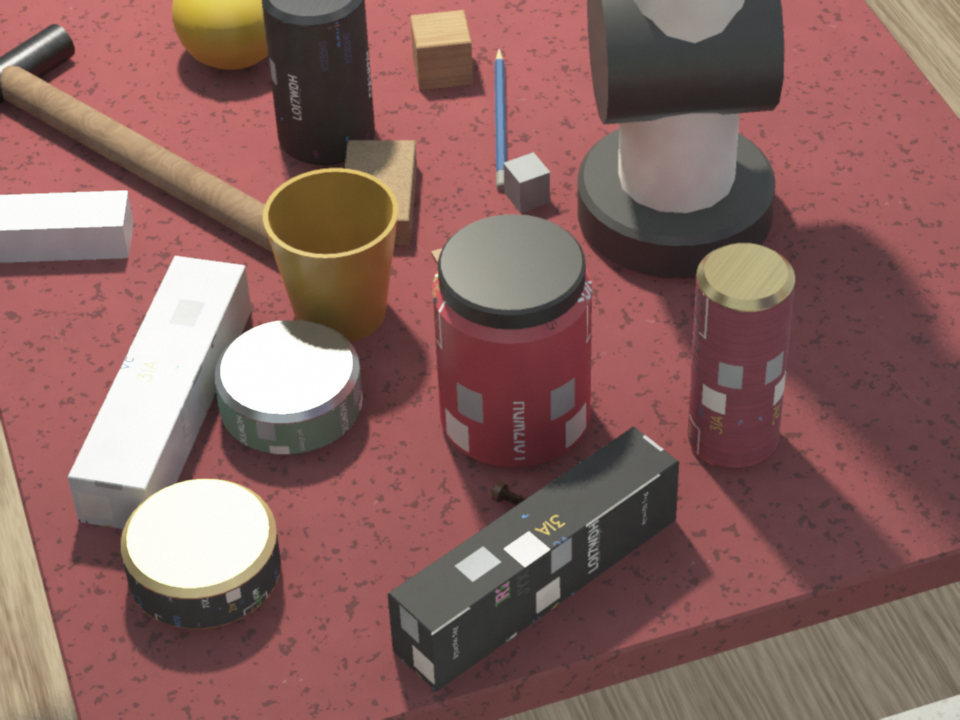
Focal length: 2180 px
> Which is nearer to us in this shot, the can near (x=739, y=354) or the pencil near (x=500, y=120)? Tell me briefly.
The can is closer to the camera.
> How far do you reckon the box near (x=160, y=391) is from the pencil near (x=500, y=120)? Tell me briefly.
~0.35 m
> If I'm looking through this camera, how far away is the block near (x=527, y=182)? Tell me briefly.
Estimated at 1.40 m.
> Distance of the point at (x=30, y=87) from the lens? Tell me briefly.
1.49 m, roughly.
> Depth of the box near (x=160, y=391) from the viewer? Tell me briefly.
1.26 m.
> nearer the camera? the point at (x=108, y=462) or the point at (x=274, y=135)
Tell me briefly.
the point at (x=108, y=462)
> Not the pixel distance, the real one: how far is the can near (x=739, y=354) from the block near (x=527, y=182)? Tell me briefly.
The distance is about 0.27 m.
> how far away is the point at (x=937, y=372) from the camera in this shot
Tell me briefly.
About 1.31 m.
